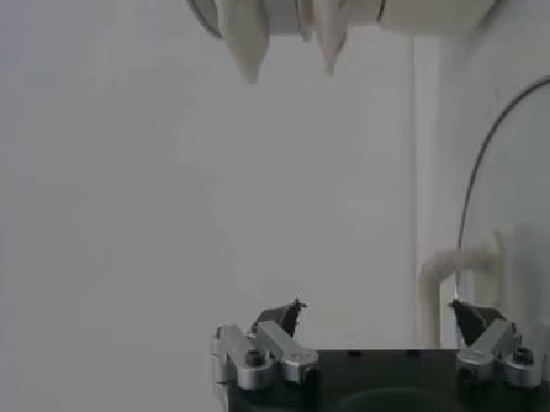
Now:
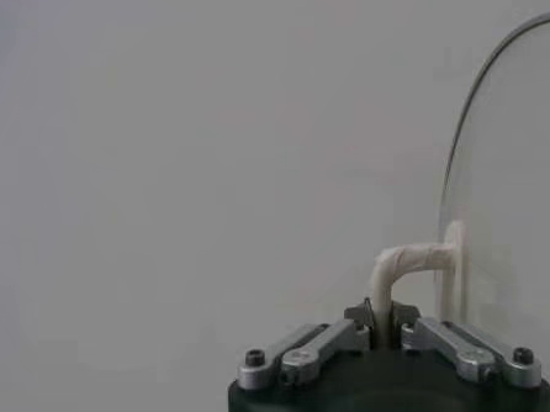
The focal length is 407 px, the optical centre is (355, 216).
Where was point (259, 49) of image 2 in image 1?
out of view
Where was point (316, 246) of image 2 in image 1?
[79, 256]
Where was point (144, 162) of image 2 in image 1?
out of view
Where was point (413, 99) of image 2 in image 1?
[163, 108]
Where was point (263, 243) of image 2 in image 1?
[19, 262]
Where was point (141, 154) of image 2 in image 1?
out of view
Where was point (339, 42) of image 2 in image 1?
[85, 58]
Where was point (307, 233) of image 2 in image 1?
[69, 246]
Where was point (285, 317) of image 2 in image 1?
[53, 334]
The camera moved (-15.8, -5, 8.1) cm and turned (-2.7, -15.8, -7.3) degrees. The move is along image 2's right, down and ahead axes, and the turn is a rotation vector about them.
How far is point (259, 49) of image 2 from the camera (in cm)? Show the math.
Match in image 1: out of view, so can't triangulate
Estimated depth ≈ 55.5 cm
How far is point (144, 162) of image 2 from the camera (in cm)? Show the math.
Match in image 1: out of view, so can't triangulate
Estimated depth ≈ 57.0 cm
